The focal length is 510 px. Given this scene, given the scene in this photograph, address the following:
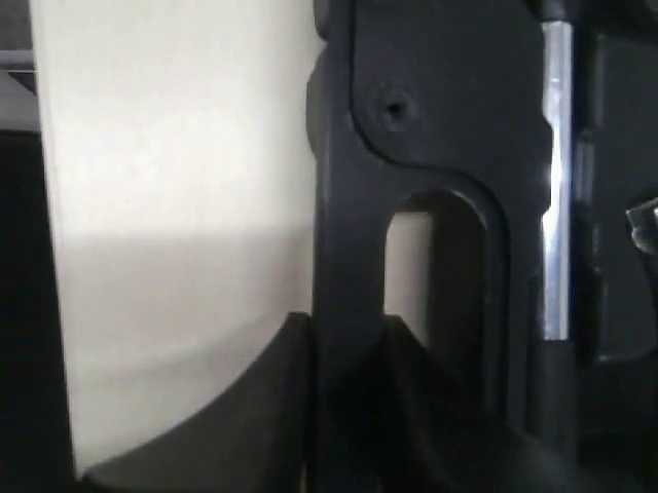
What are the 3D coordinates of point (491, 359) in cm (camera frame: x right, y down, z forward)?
(3.6, 3.0, 11.3)

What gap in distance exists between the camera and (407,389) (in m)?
0.082

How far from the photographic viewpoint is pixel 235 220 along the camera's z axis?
0.130 meters

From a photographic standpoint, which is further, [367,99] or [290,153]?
[290,153]

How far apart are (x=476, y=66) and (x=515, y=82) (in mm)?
10

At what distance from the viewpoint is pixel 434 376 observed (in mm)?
87

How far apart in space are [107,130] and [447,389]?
0.313 feet

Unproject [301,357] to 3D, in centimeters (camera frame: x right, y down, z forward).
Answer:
(-0.5, 2.4, 9.3)

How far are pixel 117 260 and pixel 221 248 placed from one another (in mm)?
24

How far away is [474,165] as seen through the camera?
10.9 cm

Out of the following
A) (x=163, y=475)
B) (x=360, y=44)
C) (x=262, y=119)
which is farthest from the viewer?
(x=262, y=119)

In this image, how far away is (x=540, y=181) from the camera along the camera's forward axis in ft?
0.375

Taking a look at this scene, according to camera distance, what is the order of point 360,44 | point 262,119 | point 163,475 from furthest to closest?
point 262,119 > point 360,44 > point 163,475

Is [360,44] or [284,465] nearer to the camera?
[284,465]

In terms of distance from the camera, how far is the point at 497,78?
110 mm

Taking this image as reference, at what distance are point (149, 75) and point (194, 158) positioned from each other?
0.022m

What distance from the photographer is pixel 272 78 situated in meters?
0.131

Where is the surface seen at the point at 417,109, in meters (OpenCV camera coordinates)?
(0.019, -0.024, 0.105)

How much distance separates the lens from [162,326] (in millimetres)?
126

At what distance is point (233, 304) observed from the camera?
5.12 inches

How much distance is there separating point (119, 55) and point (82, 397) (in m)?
0.082

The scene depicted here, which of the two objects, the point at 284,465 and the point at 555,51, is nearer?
the point at 284,465

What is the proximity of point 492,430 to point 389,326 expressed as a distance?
0.130 ft
